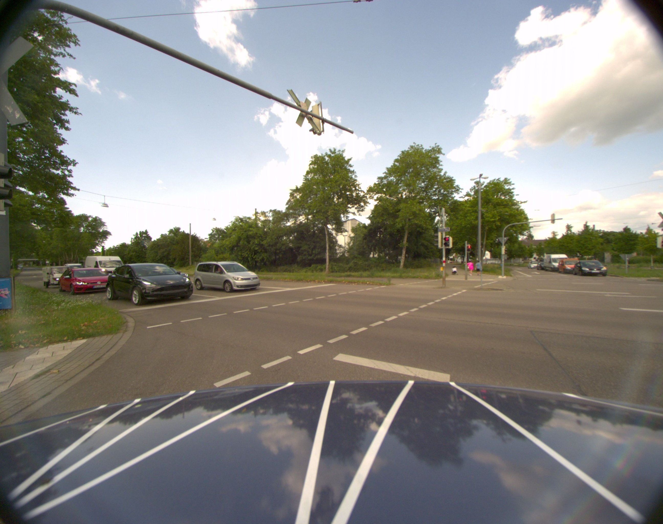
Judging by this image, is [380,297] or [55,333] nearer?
[55,333]

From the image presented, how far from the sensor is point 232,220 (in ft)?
124

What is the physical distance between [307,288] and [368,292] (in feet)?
12.6

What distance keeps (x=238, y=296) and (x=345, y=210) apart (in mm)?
14930

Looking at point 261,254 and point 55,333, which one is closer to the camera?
point 55,333

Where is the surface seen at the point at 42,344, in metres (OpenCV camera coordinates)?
(-6.00, 1.65, 4.81)

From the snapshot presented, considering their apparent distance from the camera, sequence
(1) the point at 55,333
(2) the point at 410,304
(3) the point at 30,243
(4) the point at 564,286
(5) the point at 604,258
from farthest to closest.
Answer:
1. (5) the point at 604,258
2. (3) the point at 30,243
3. (4) the point at 564,286
4. (2) the point at 410,304
5. (1) the point at 55,333

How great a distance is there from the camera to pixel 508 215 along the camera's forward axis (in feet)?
102

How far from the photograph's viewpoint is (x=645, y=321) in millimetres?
5919

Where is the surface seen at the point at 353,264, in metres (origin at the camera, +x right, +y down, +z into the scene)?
(2.77, 0.01, 30.93)

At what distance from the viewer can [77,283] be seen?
12.8 m

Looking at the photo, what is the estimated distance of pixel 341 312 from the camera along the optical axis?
762 centimetres

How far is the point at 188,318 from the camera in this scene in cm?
716

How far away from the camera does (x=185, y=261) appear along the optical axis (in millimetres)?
58317

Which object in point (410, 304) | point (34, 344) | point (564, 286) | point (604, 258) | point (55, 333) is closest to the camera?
point (34, 344)

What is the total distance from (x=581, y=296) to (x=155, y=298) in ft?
56.8

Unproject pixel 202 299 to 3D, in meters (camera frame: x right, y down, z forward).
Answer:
(-6.08, 1.61, 10.86)

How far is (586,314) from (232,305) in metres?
11.6

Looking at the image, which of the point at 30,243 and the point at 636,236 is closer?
the point at 636,236

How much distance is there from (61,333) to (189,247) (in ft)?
197

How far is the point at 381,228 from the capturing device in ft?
110

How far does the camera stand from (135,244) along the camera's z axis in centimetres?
7593

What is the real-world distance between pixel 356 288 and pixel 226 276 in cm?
704
